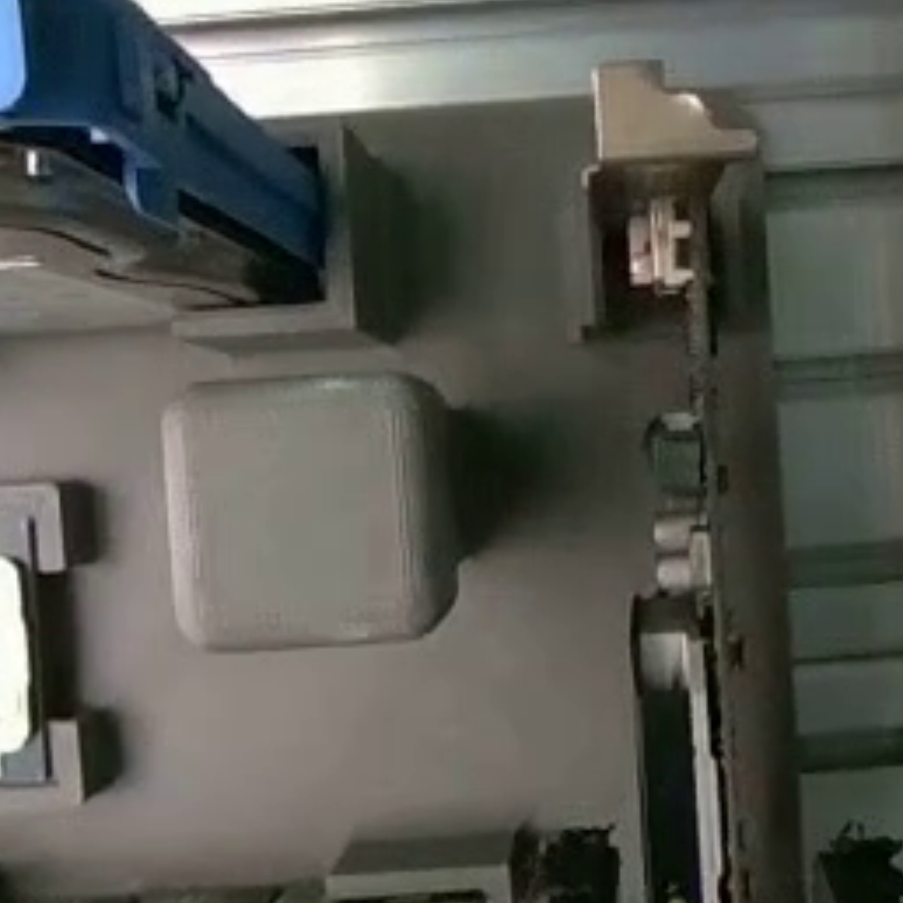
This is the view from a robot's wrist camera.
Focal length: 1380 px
[request] Tell me if the grey block at (309, 498) would slide into a 0.057m opening without touching the sides. Write 1 for yes and 0 for no.
[reply] 1
